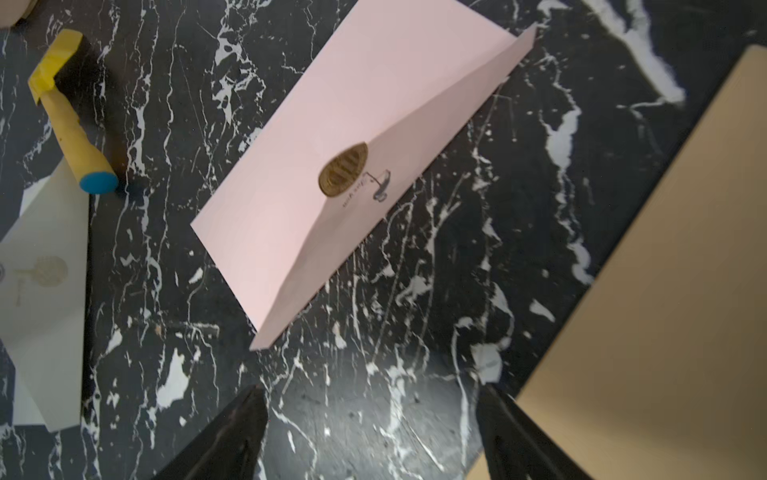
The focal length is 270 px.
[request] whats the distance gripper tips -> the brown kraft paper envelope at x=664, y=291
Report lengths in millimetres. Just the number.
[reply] 130
